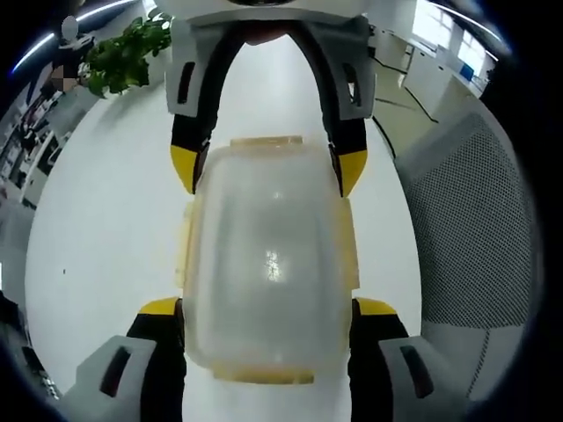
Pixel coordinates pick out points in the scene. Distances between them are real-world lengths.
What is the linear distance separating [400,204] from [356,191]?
65 mm

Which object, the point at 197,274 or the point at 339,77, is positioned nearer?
the point at 339,77

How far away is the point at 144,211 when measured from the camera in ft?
0.69

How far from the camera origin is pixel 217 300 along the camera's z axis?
4.65 inches

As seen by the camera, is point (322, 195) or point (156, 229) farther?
point (156, 229)

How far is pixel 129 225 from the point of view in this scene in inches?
8.00

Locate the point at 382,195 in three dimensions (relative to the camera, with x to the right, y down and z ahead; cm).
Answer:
(13.3, -2.2, 20.6)

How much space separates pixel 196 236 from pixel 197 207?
1.05 inches

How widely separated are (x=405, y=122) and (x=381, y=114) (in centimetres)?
29.6

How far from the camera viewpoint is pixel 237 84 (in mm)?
326

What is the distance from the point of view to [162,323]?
6.6 cm

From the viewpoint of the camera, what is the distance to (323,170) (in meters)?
0.16

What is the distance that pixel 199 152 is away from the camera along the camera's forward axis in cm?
11.6

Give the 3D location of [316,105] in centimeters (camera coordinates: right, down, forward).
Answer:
(7.0, -18.9, 28.2)

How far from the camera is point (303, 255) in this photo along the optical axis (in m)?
0.13

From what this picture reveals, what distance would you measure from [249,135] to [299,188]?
14.8cm

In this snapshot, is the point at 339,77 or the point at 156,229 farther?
the point at 156,229
